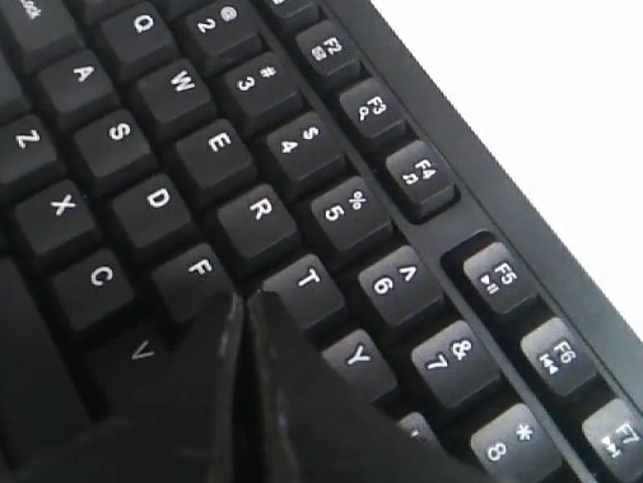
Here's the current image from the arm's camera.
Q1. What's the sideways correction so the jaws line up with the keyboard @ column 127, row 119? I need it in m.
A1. Left by 0.026m.

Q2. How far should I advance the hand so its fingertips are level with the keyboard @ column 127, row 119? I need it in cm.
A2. 4.3cm.

